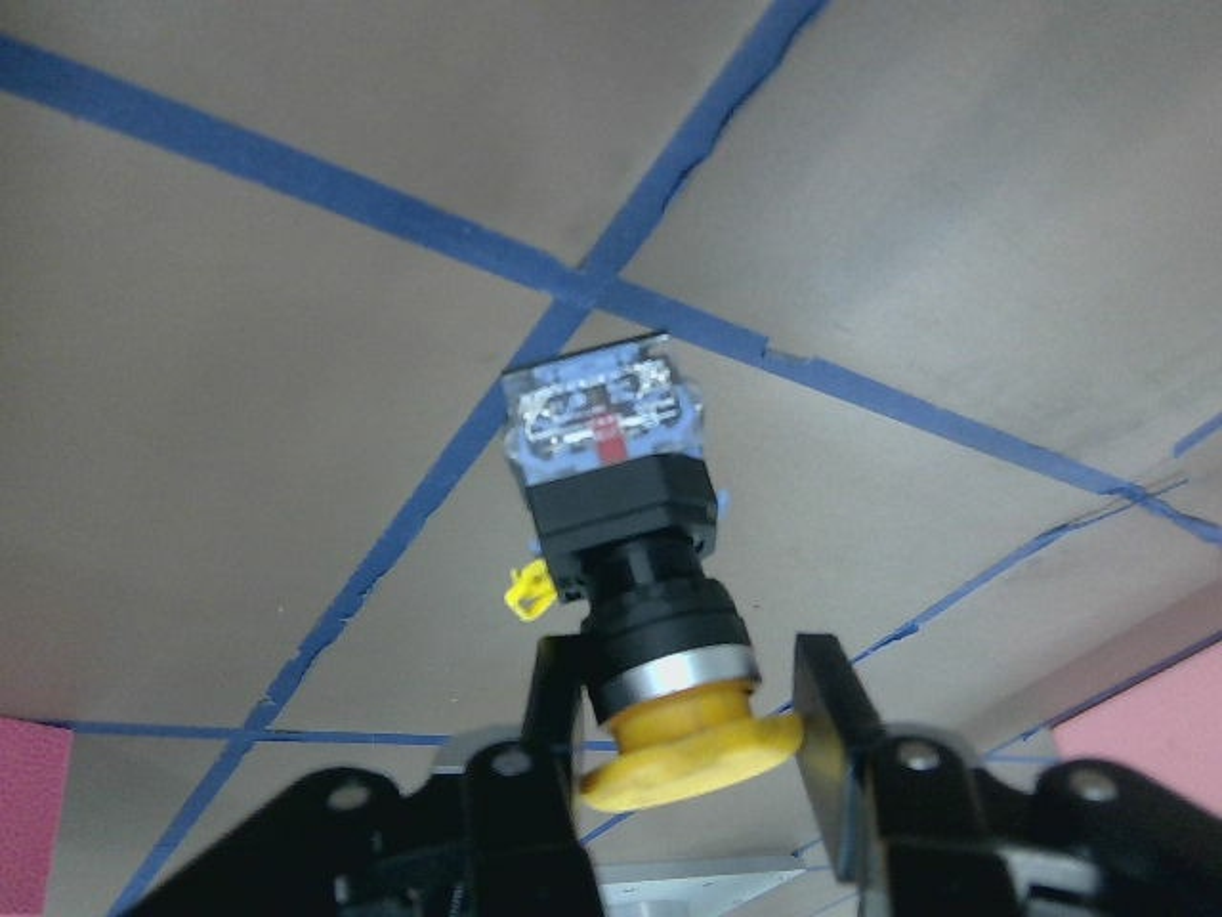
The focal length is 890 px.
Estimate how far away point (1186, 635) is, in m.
0.51
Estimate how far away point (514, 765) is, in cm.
10.8
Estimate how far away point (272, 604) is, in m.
0.28
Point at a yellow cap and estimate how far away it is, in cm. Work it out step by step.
Pixel: (690, 744)
Edge pixels: (672, 694), (701, 793)
Apparent size = sqrt((701 - 672)**2 + (793 - 694)**2) = 103 px
True size ~ 1.6 cm
Distance from the camera = focal length * true size / apparent size = 890 * 1.6 / 103 = 13.8 cm
